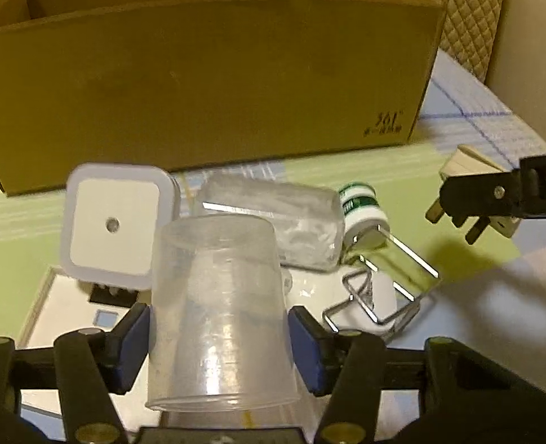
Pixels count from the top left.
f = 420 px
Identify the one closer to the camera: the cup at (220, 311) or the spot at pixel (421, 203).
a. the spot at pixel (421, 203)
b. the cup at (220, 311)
b
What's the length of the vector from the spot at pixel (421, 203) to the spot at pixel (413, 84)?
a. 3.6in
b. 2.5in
a
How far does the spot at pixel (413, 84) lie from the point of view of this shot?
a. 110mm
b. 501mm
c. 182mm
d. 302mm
d
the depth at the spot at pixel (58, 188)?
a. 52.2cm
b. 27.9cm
b
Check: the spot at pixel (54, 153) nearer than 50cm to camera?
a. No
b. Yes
b
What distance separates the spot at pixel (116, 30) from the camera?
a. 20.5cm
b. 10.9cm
a
